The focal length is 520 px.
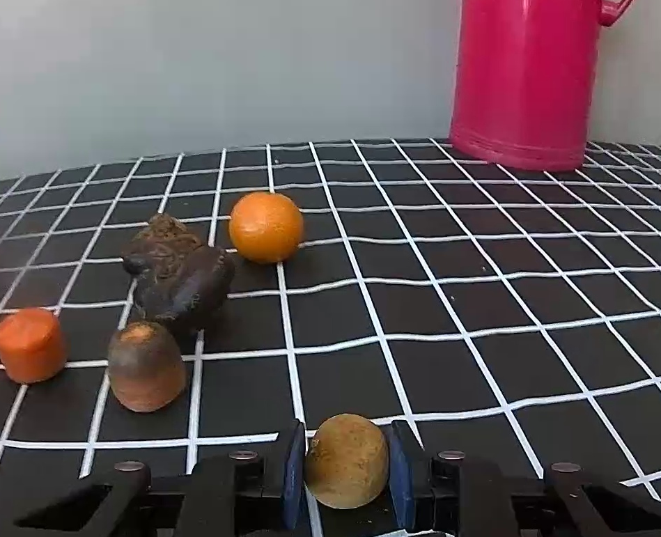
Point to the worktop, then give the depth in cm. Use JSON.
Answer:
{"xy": [556, 357], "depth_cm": 21.4}

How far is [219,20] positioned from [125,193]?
194 mm

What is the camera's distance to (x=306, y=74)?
48.1 centimetres

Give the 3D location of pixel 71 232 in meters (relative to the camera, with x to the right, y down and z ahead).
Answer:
(-0.177, -0.027, 0.323)

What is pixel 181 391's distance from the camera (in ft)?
0.65

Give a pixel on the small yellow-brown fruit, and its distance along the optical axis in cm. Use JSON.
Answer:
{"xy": [347, 460], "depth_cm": 12.9}

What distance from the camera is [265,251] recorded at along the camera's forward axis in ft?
0.89

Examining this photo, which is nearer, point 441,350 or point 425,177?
point 441,350

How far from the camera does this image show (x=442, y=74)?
19.65 inches

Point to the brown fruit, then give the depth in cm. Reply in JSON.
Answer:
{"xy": [147, 366], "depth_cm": 18.0}

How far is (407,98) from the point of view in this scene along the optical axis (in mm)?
507

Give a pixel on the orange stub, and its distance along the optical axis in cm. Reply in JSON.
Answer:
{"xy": [28, 345], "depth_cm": 18.6}

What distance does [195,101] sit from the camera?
0.47 meters

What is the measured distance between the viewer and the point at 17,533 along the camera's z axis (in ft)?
0.20

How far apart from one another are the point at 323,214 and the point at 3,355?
21.7 cm

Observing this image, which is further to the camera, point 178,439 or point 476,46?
point 476,46

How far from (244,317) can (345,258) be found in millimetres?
75

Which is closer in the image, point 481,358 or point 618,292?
point 481,358

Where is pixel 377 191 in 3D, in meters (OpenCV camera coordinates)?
(0.035, -0.057, 0.378)

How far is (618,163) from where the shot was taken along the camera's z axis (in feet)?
1.56

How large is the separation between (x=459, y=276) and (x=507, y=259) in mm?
39
